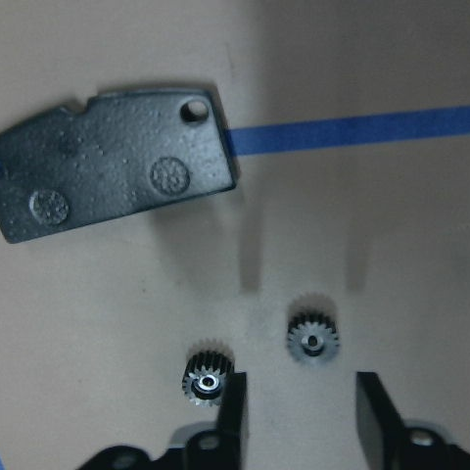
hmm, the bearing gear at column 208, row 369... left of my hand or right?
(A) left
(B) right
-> (A)
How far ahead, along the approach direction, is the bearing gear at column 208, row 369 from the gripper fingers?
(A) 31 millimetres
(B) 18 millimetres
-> (A)
